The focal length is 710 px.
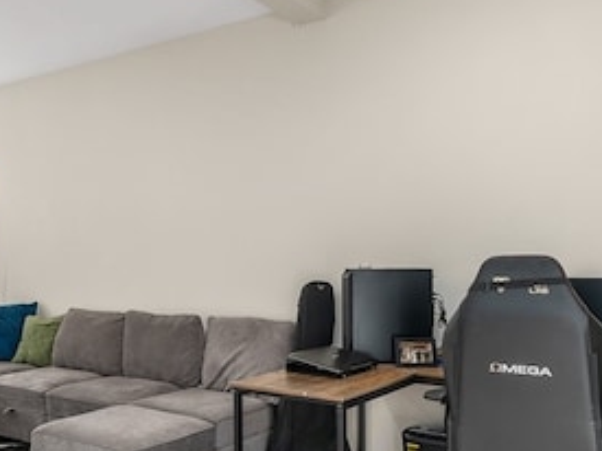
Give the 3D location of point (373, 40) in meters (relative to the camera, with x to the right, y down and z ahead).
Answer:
(0.36, -0.99, 4.03)

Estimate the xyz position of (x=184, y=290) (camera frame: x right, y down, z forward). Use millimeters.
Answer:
(-779, 430, 4653)

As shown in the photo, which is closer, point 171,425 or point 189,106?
point 171,425

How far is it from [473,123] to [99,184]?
2.68 metres

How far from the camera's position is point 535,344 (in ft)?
7.97

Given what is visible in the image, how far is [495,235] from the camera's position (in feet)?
12.0

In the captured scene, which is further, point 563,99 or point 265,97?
point 265,97

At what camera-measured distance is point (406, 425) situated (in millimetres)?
3869

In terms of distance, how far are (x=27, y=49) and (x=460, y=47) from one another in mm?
2866

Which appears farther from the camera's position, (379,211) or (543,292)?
(379,211)

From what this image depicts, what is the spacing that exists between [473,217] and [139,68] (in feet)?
8.30

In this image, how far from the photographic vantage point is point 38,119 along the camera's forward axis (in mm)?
5454

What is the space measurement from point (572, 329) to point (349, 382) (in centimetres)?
92

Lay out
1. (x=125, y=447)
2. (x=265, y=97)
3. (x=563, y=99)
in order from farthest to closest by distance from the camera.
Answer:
(x=265, y=97) → (x=563, y=99) → (x=125, y=447)

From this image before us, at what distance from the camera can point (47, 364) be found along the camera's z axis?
4.85 meters

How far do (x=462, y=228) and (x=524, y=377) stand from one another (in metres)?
1.39

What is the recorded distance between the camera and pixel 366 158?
158 inches

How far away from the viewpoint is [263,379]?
3.00 metres

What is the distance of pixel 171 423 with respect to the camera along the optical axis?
332cm

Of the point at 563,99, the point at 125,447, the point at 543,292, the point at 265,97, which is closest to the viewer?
the point at 543,292

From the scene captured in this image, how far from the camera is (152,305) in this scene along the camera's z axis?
4.79m

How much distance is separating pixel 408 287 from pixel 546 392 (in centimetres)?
124

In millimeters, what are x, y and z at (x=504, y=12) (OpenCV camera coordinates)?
(947, -1018, 3700)
